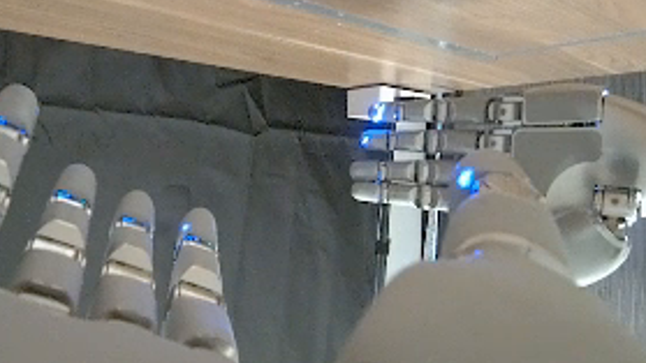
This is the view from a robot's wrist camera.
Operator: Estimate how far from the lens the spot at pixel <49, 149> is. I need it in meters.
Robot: Roughly 0.618 meters.
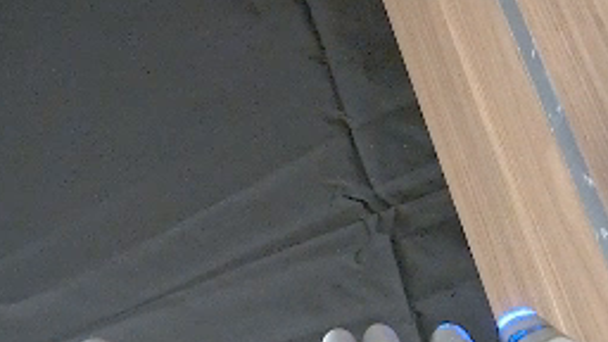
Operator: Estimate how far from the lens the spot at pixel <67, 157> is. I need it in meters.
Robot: Roughly 0.818 meters.
